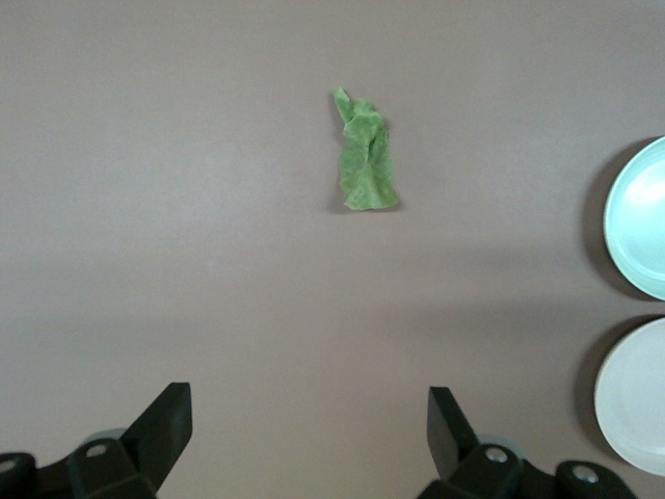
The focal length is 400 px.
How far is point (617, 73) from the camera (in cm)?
46.8
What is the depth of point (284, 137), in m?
0.487
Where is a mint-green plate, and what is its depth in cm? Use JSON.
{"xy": [638, 217], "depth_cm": 47.4}
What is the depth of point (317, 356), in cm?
50.9
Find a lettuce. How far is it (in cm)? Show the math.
Location: (366, 155)
Edges: (341, 151), (387, 144)
Size in the image = √((387 − 341)² + (151 − 144)²) = 47 px
Real size ≈ 5.5 cm
Distance from the camera = focal length × real size ÷ size in the image = 400 × 5.5 ÷ 47 = 46.8 cm
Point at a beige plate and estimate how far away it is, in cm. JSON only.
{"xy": [634, 399], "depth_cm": 49.2}
